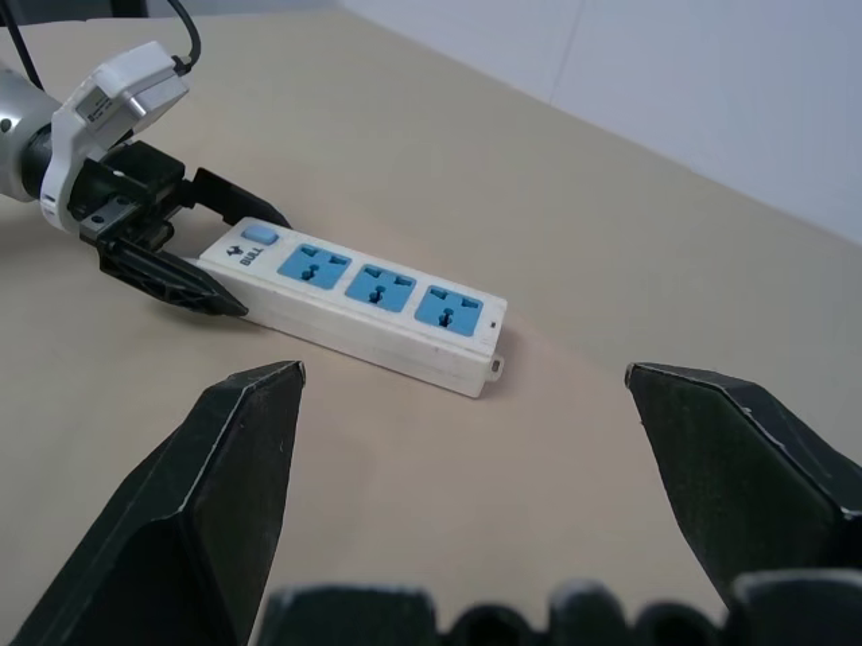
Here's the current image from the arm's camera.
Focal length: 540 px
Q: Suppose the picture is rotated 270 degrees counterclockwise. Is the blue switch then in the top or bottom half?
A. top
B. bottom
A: A.
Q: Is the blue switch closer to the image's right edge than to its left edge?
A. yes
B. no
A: B.
